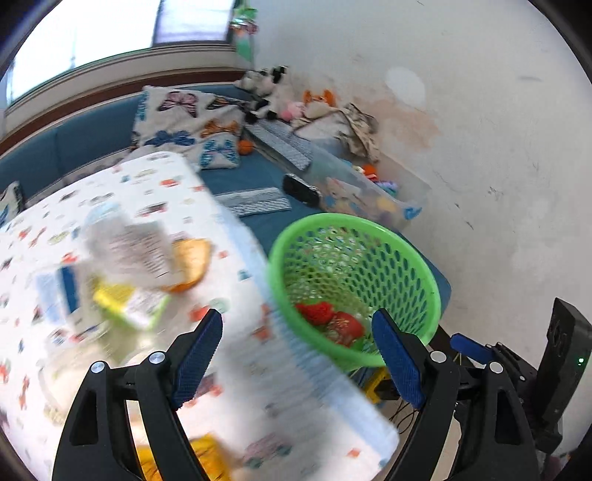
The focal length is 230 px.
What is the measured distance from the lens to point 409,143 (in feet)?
2.50

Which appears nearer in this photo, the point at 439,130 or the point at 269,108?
the point at 439,130

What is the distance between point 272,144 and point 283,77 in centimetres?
40.5

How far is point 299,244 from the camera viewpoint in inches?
15.16

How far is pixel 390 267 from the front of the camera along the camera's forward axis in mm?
412

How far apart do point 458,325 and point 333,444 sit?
38.75 inches

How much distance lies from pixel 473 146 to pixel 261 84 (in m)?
1.10

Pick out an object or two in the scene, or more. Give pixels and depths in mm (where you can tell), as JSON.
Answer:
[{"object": "blue sofa", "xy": [258, 173], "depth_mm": 1026}, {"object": "white wall", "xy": [481, 147]}, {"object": "yellow-green packet", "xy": [129, 303], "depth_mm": 164}, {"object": "patterned tablecloth", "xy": [207, 207], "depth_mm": 350}, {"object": "orange peel", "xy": [192, 262], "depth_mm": 263}, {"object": "green mesh basket", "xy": [355, 266]}]

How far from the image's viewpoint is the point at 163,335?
0.645 feet

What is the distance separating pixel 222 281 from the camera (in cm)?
26.6

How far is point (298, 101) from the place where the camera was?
1052mm

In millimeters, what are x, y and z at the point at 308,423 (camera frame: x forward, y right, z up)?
(177, 13, -169)

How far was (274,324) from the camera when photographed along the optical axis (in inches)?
9.59

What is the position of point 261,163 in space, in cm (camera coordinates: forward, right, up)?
(110.0, -17.1, 45.2)

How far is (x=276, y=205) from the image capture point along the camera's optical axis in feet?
2.83

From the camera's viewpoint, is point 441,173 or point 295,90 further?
point 295,90

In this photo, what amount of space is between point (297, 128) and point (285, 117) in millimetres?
144

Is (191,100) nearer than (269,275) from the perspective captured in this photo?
No
